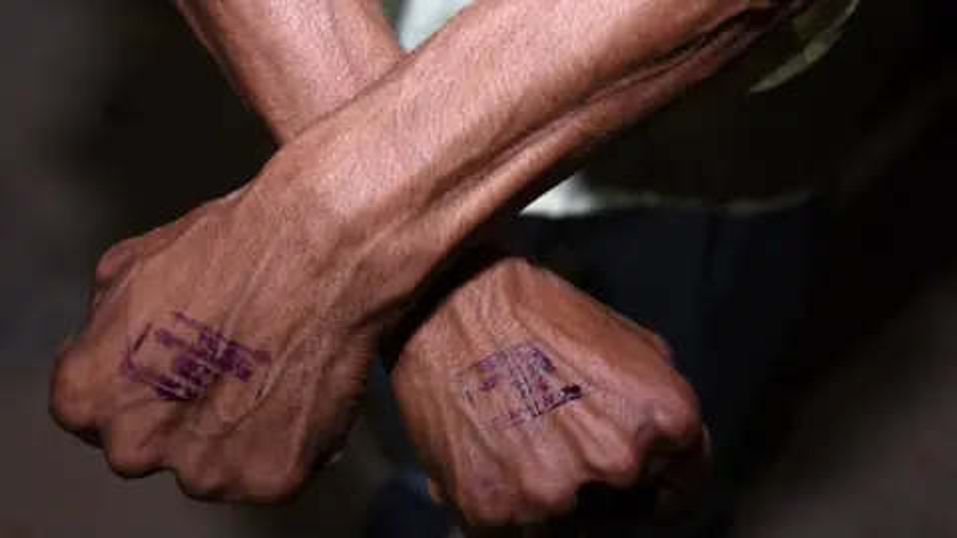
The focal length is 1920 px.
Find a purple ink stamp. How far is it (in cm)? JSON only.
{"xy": [190, 359], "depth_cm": 56.2}
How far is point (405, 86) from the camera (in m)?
0.547
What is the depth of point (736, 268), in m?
0.760
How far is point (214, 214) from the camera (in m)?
0.566
